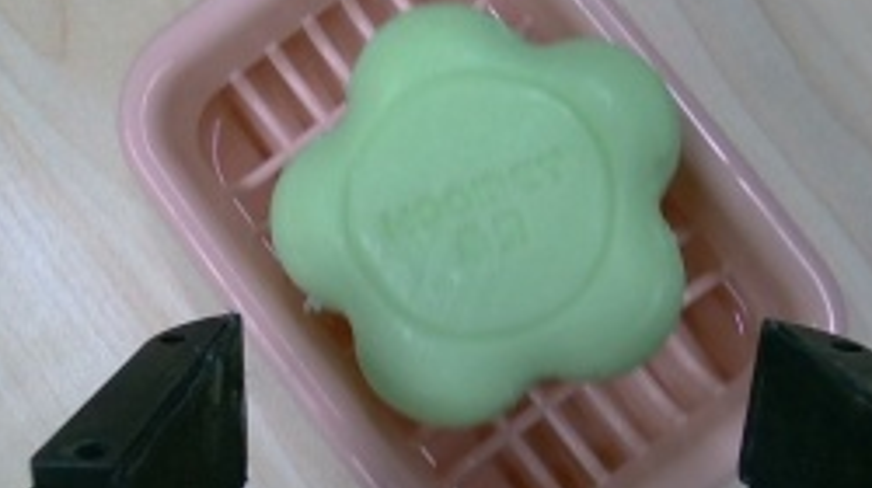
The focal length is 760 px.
### Give your best guess for how wide the pale green flower-shaped soap bar near [469, 228] is.
a. 10.2 cm
b. 5.7 cm
c. 3.2 cm
b

### the depth at the pale green flower-shaped soap bar near [469, 228]?
a. 5.5 cm
b. 42.6 cm
c. 10.9 cm
d. 21.5 cm
c

